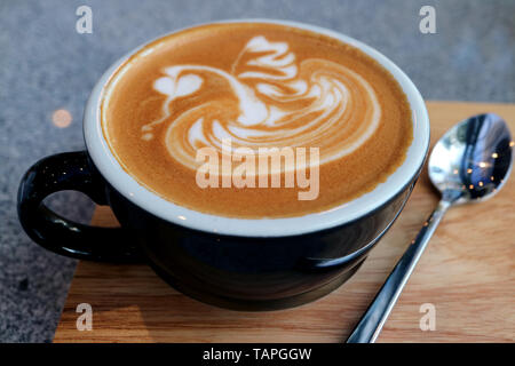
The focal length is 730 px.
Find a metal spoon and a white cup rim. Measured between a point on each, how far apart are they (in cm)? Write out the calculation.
Metal spoon: at (457, 184), depth ≈ 25.8 cm
White cup rim: at (262, 224), depth ≈ 18.7 cm
Difference in the image plane ≈ 7.0 cm
Depth difference = 25.8 - 18.7 = 7.1 cm
Total distance = sqrt(difference in the image plane^2 + depth difference^2) = sqrt(7.0^2 + 7.1^2) = 10.0 cm
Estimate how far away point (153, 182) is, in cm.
20.0
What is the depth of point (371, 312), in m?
0.218
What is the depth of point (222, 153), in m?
0.211
